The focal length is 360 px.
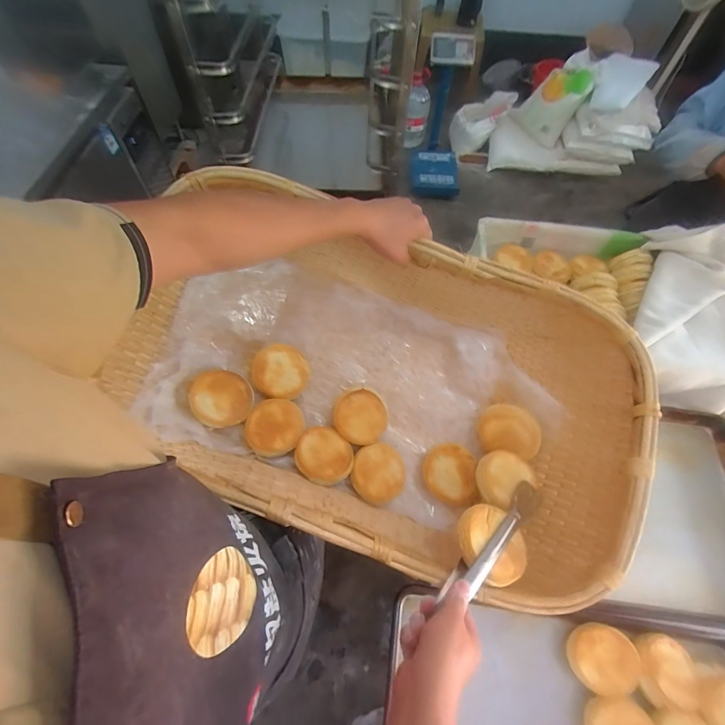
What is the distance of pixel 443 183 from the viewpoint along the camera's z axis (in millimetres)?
2411

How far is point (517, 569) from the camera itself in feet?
1.605

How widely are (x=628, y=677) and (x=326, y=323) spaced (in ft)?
2.571

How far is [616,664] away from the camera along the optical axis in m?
0.590

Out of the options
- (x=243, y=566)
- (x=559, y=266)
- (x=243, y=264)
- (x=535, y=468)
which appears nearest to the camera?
(x=243, y=566)

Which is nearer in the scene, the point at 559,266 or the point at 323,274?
the point at 323,274

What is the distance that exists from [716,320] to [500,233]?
53.1 cm

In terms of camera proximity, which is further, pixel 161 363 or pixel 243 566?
pixel 161 363

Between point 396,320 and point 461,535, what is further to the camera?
point 396,320

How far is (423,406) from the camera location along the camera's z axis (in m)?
0.714

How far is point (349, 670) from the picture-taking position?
124.8 centimetres

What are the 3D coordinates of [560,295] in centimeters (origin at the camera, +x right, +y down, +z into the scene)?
(31.4, -10.5, 57.4)

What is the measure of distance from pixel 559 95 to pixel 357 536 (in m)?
2.772

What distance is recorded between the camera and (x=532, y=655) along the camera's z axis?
673 mm

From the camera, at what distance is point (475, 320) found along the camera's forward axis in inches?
27.15

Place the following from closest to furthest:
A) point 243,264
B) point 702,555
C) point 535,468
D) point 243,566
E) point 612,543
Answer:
point 243,566, point 243,264, point 612,543, point 535,468, point 702,555

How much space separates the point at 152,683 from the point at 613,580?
524 millimetres

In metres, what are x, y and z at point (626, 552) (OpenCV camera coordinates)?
(0.350, 0.252, 0.480)

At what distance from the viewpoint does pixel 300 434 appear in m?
0.635

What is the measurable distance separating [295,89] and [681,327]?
1.369 metres

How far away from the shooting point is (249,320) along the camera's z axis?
0.670 meters

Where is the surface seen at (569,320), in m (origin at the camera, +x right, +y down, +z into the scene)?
(0.354, -0.071, 0.622)

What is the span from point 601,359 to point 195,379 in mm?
678
